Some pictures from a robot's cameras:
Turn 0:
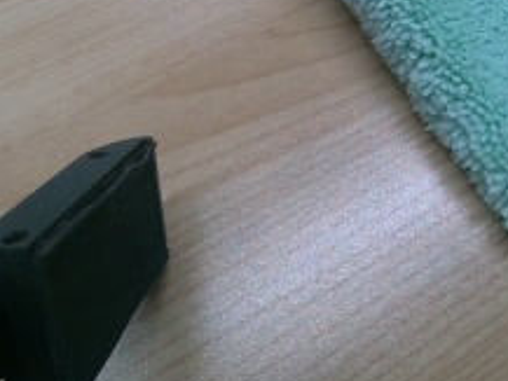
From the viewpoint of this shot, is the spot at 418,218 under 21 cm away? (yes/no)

Yes

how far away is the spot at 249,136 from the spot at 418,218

4 cm

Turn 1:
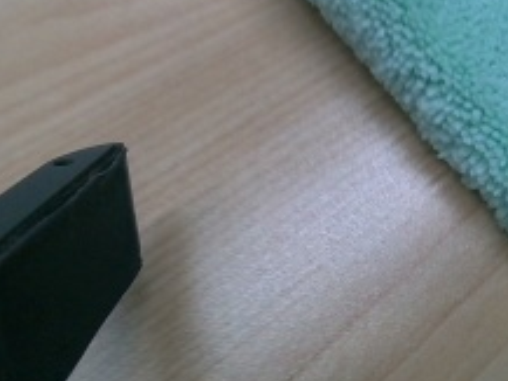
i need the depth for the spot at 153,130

12 cm

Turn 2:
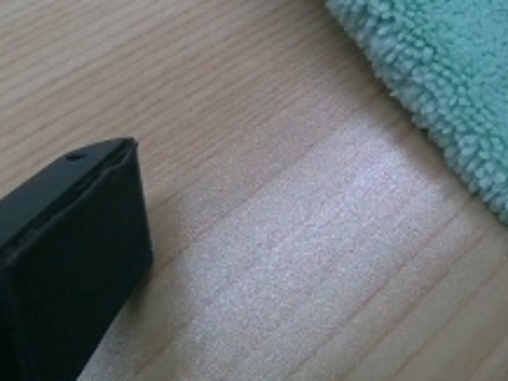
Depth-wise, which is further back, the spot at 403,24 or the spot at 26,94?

The spot at 26,94

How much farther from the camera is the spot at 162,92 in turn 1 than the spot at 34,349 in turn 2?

6 cm

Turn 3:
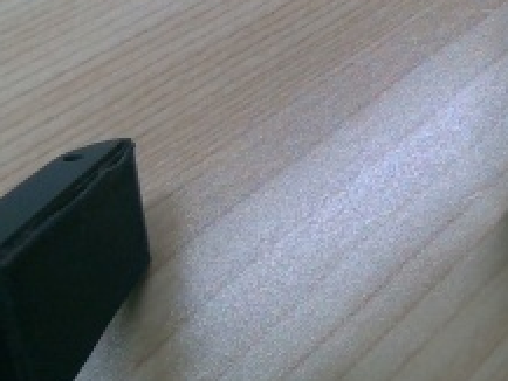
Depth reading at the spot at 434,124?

10 cm

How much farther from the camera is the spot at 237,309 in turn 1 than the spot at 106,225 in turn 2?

2 cm

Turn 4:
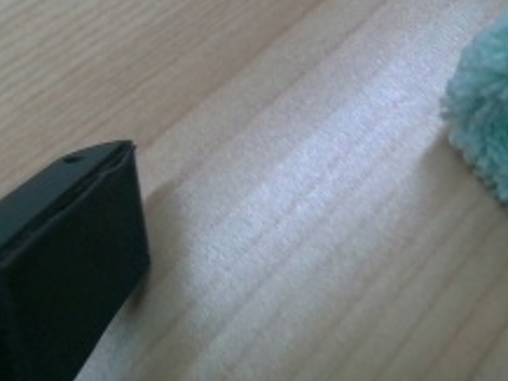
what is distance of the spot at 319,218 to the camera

10 cm

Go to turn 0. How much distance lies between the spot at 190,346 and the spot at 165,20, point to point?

8 cm

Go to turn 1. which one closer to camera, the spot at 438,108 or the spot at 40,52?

The spot at 438,108

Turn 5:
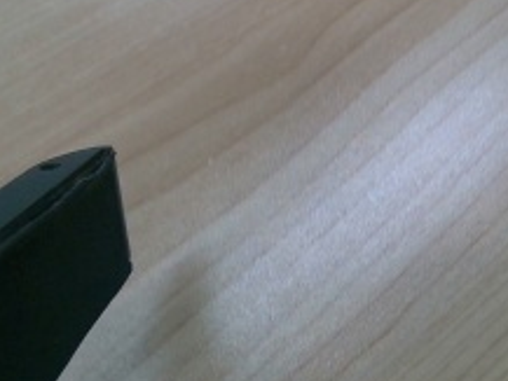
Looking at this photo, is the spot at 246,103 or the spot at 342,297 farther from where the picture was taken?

The spot at 246,103

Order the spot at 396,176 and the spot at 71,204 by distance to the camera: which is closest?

The spot at 71,204

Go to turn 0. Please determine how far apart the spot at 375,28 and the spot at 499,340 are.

7 cm

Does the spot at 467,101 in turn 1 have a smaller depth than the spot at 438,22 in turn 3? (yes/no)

Yes

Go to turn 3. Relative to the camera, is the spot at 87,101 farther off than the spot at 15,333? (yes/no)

Yes

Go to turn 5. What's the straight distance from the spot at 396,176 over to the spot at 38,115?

10 cm

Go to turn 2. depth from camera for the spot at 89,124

12 cm

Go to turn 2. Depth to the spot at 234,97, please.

11 cm

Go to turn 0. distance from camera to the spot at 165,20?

13 cm

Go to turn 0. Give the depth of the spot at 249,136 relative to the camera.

11 cm

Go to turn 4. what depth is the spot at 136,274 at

10 cm

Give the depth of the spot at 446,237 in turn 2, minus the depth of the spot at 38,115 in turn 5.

-5 cm

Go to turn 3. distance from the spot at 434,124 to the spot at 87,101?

8 cm

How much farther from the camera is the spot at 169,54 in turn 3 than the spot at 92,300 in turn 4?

4 cm

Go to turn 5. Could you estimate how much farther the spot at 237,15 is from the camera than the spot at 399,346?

4 cm

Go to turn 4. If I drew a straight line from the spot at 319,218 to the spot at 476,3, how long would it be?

6 cm

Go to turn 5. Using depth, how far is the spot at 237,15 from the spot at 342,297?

9 cm

